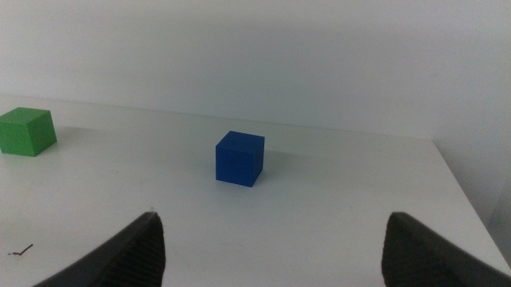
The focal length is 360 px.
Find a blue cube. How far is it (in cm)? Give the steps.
Position in the image: (239, 158)
Opposite edges: (234, 183), (243, 133)
Size in the image = sqrt((243 - 234)^2 + (183 - 133)^2) = 51 px
Actual size ≈ 6.8 cm
Depth = focal length * actual size / size in the image = 360 * 6.8 / 51 = 48.0 cm
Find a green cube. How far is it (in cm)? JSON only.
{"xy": [27, 131], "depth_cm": 49.1}
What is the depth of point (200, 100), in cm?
65.2
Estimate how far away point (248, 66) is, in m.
0.610
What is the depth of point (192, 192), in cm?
44.8
